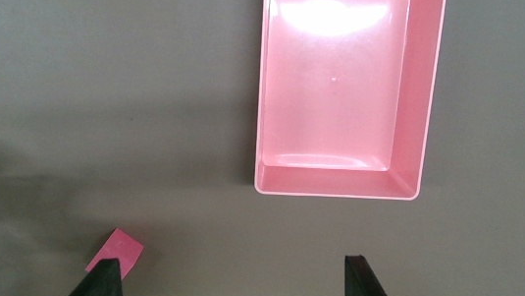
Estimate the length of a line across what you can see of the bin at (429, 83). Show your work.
True size ≈ 25.8 cm
Edge pixels: (260, 77), (434, 86)
Size in pixels = sqrt((434 - 260)^2 + (86 - 77)^2) = 174 px
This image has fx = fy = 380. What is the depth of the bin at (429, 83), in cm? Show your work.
Depth = focal length * true size / size in pixels = 380 * 25.8 / 174 = 56.3 cm
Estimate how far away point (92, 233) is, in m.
0.674
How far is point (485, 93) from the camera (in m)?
0.622
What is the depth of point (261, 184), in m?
0.561
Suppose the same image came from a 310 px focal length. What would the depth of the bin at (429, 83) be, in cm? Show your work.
Depth = focal length * true size / size in pixels = 310 * 25.8 / 174 = 46.0 cm
